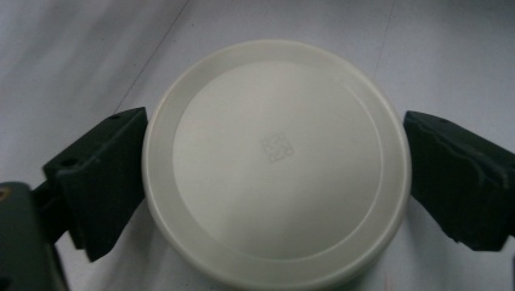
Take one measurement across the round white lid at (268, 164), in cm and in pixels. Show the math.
Physical span ≈ 7.5 cm
Edges: (143, 164), (409, 164)
Span in pixels = 409 - 143 = 266 px
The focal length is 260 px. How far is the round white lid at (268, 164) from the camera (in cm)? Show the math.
Distance = focal length * physical span / span in pixels = 260 * 7.5 / 266 = 7.3 cm
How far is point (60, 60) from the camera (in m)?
0.115
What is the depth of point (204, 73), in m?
0.085
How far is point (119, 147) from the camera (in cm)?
7.3
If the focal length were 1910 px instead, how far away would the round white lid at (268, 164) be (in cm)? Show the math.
Distance = focal length * physical span / span in pixels = 1910 * 7.5 / 266 = 53.9 cm
